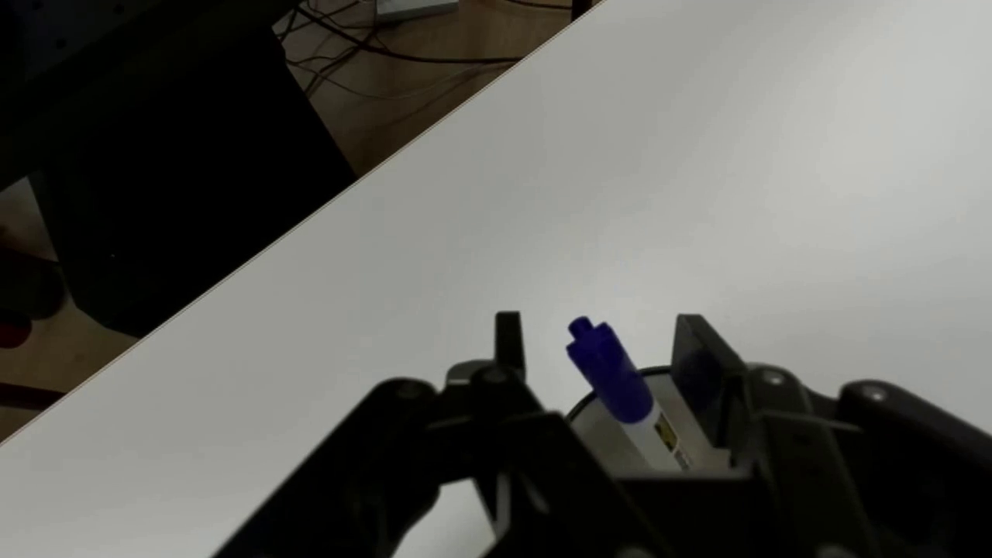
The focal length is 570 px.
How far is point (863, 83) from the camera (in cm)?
33.1
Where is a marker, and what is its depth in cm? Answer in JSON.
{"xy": [597, 353], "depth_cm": 17.3}
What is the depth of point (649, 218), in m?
0.314
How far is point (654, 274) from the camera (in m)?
0.303
